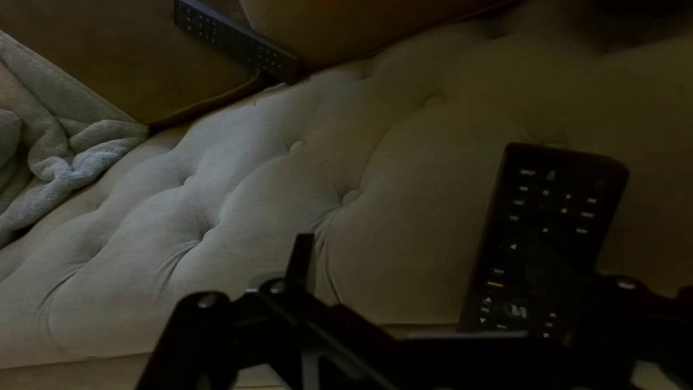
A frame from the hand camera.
the point at (359, 293) camera distance - 0.281 meters
the point at (404, 259) depth from viewpoint - 0.271 meters
farther from camera (the point at (229, 95) vs the point at (66, 307)) - The point at (229, 95)
the point at (48, 372) depth estimate - 0.470 meters
the point at (66, 307) ↔ the point at (256, 62) distance - 0.363 meters
the point at (256, 62) depth from viewpoint - 0.542 meters
